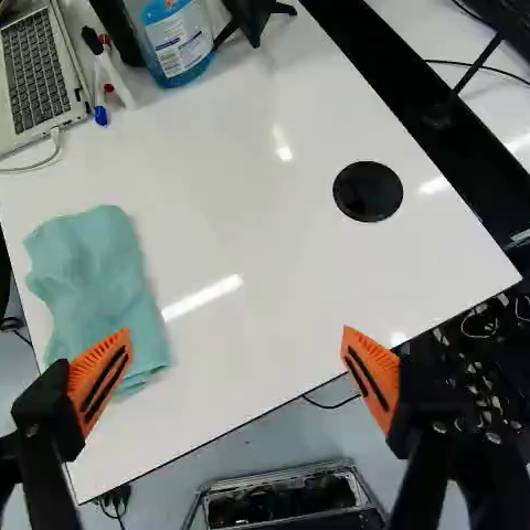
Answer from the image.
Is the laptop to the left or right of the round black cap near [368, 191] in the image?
left
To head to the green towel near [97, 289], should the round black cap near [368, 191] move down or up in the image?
down
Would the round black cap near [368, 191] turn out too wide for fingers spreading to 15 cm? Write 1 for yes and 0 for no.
0
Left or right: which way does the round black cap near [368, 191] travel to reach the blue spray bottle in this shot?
left
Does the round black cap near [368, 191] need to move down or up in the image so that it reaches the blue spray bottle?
up
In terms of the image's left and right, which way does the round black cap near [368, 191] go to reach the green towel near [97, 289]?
left
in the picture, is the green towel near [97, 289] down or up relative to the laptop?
down
